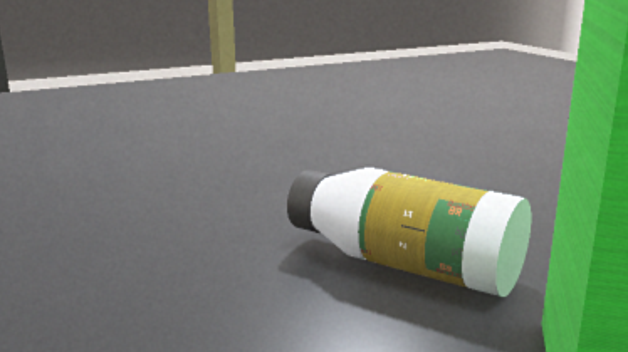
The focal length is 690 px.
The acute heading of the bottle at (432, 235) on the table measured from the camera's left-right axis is 34 deg.
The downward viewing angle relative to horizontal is 18 deg.
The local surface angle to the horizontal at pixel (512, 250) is 90 deg.
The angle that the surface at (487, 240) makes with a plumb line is 26 deg.
